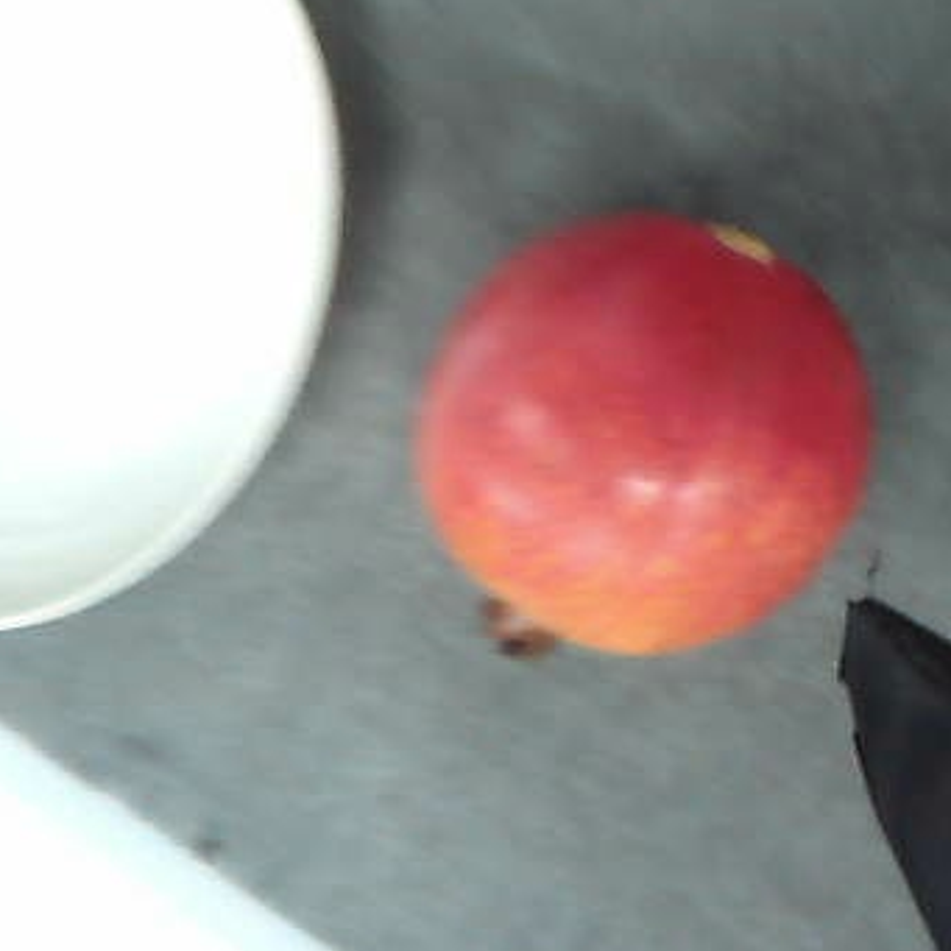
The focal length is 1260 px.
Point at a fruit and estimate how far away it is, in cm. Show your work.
Pixel: (645, 419)
Endpoints: (419, 433), (868, 433)
Apparent span = 868 - 419 = 449 px
Actual span ~ 7.6 cm
Depth = focal length * actual span / apparent span = 1260 * 7.6 / 449 = 21.3 cm
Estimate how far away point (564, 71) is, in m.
0.277
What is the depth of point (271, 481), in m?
0.303
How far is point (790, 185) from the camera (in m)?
0.260
